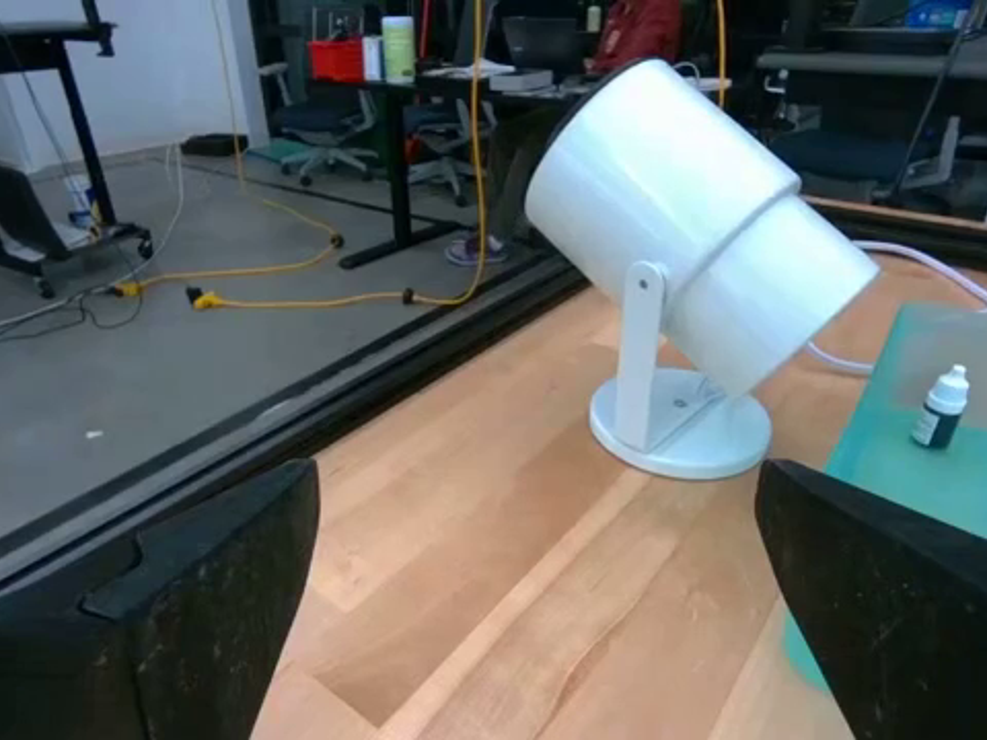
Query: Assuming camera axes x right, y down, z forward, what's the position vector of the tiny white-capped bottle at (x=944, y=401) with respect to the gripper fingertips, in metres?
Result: 0.250, -0.005, 0.262
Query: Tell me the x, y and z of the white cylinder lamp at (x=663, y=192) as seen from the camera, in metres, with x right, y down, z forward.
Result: 0.082, -0.084, 0.302
